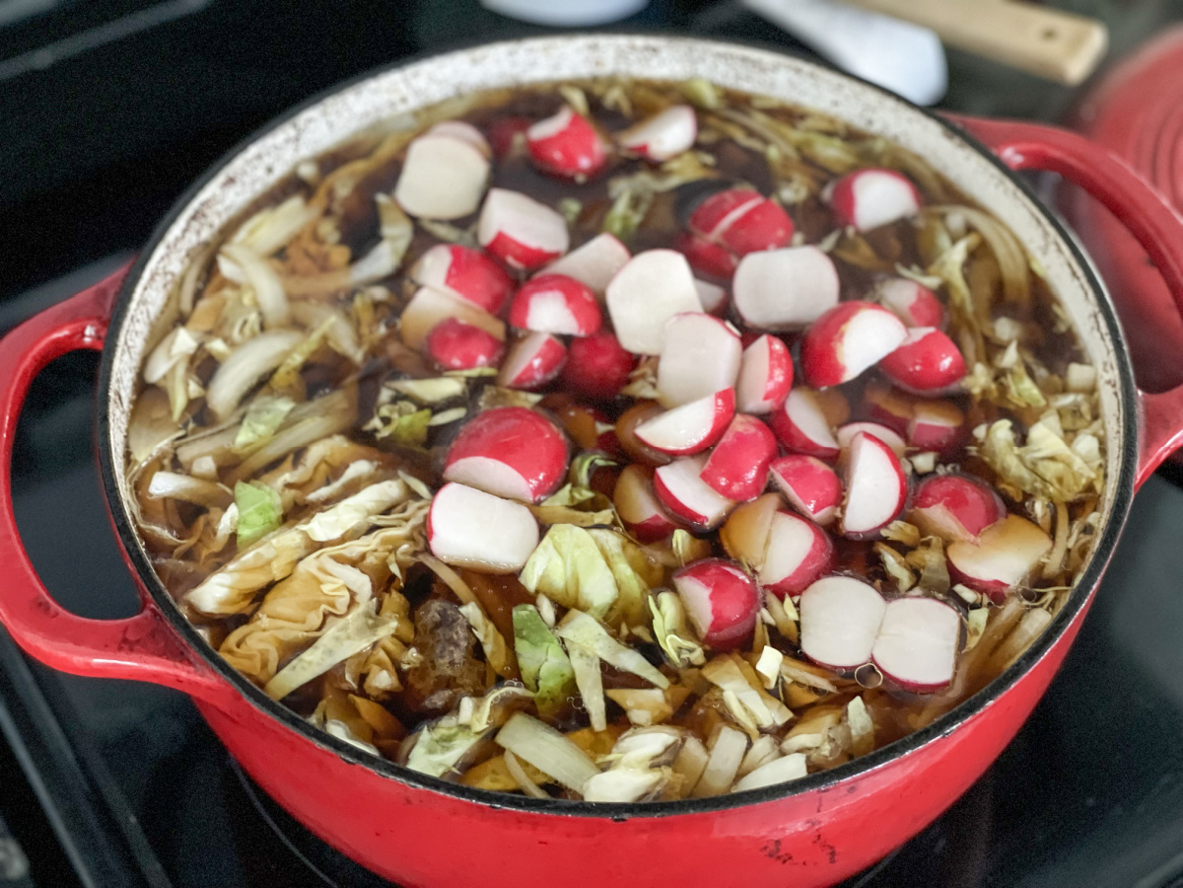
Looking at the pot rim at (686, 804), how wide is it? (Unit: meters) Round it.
0.24 meters

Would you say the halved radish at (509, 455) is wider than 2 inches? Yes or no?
no

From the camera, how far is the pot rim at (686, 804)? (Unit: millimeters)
349 millimeters

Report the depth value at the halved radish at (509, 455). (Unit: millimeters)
422 millimeters

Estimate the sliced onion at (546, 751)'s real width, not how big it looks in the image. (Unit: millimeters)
10 millimeters

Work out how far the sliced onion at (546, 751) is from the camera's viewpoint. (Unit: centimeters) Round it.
38 centimeters

